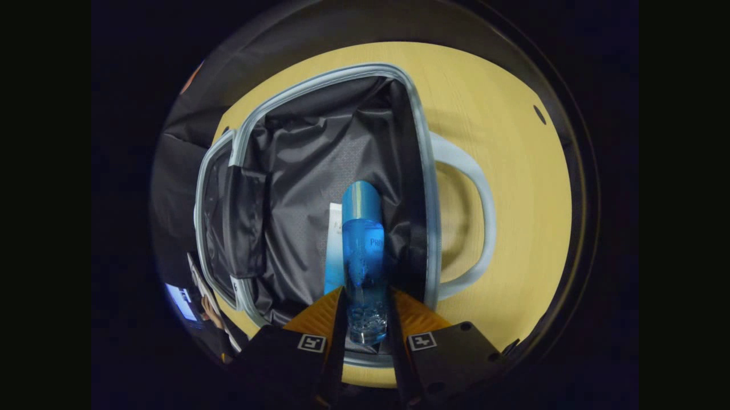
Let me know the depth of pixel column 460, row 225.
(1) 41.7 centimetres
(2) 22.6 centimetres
2
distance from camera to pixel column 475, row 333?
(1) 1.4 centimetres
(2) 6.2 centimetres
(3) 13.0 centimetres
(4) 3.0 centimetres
2
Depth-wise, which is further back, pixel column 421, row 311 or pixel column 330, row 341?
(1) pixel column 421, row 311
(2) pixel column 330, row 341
1
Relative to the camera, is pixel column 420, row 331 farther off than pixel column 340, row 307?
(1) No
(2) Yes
1
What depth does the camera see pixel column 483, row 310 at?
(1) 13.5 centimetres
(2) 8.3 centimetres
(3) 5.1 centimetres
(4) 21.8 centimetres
4
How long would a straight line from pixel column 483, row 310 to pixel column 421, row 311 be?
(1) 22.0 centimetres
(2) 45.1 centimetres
1
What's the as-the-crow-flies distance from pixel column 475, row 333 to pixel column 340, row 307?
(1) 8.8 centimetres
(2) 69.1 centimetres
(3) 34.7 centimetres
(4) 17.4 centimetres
1
